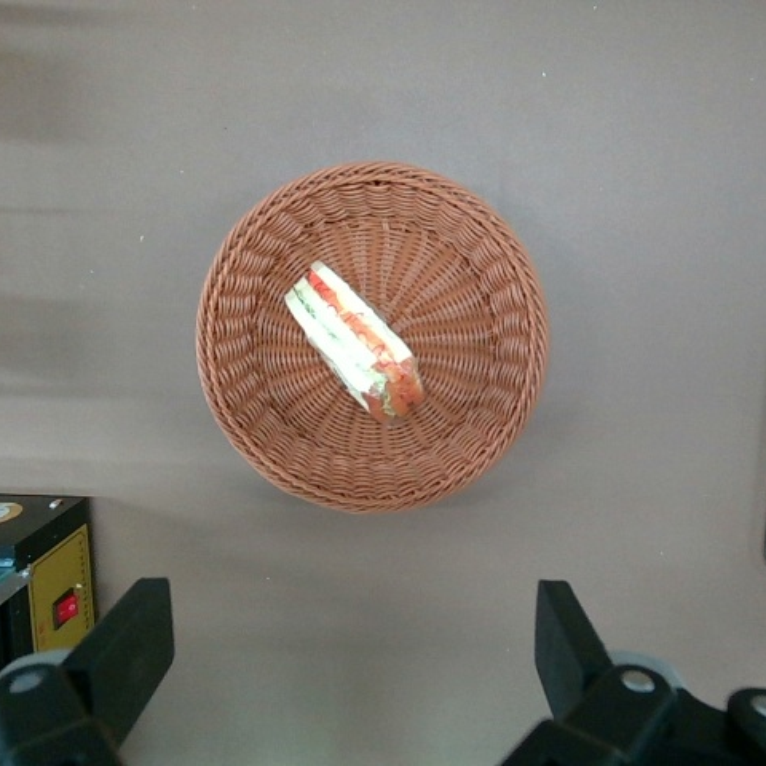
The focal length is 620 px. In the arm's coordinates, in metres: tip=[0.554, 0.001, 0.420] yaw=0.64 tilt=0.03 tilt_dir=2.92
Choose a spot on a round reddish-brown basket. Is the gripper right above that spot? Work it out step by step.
Round reddish-brown basket: pixel (479, 321)
Where the gripper would land: (395, 405)
Error right in the picture ~ 0.072 m
Error up in the picture ~ 0.057 m
Picture right, in the arm's axes = (cos(yaw), sin(yaw)) = (cos(0.64), sin(0.64)) = (0.802, 0.597)
Picture up, in the arm's axes = (-sin(yaw), cos(yaw)) = (-0.597, 0.802)
Move = error right * picture right + error up * picture up = 0.072 * (0.802, 0.597) + 0.057 * (-0.597, 0.802) = (0.024, 0.089) m
Target = tip + move = (0.554, 0.001) + (0.024, 0.089) = (0.578, 0.090) m
Distance to move = sqrt(0.024**2 + 0.089**2) = 0.092 m
Lined up (within 0.02 m)? 0.092 >= 0.02, so no
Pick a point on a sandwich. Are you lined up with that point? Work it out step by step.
Sandwich: pixel (351, 340)
Where the gripper would land: (395, 405)
Error right in the picture ~ -0.033 m
Error up in the picture ~ 0.047 m
Picture right, in the arm's axes = (cos(yaw), sin(yaw)) = (cos(0.64), sin(0.64)) = (0.802, 0.597)
Picture up, in the arm's axes = (-sin(yaw), cos(yaw)) = (-0.597, 0.802)
Move = error right * picture right + error up * picture up = -0.033 * (0.802, 0.597) + 0.047 * (-0.597, 0.802) = (-0.055, 0.018) m
Target = tip + move = (0.554, 0.001) + (-0.055, 0.018) = (0.499, 0.019) m
Distance to move = sqrt((-0.055)**2 + 0.018**2) = 0.058 m
Lined up (within 0.02 m)? 0.058 >= 0.02, so no
